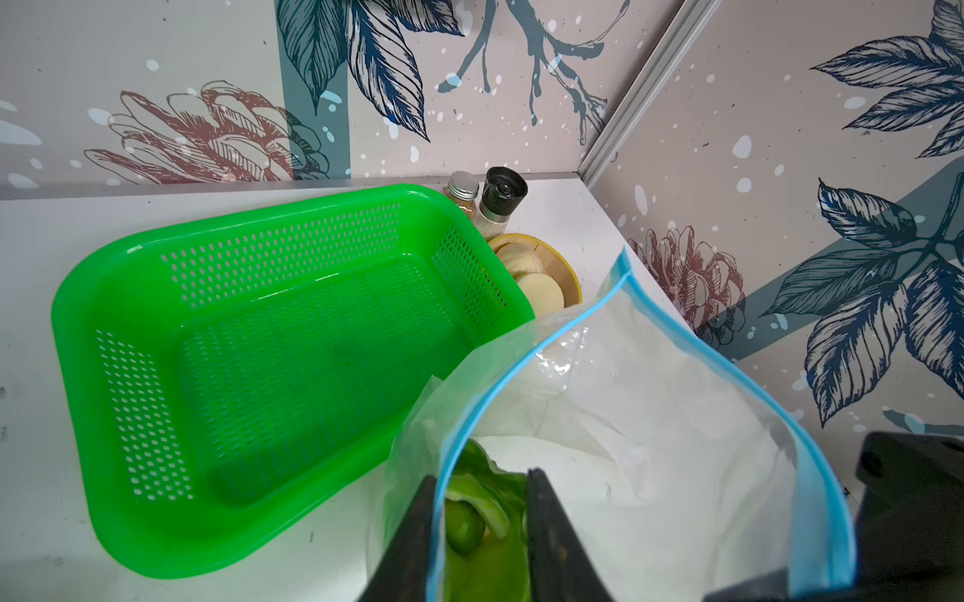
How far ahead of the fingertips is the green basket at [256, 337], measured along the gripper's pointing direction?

25.0 centimeters.

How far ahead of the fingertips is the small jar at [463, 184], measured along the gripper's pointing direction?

41.1 centimeters.

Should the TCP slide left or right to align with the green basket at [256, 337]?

The answer is left.

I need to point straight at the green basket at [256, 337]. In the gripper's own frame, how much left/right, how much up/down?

It's 24.6 centimeters left and 12.0 centimeters down in the gripper's frame.

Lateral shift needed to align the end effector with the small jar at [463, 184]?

My estimate is 2.2 centimeters left.

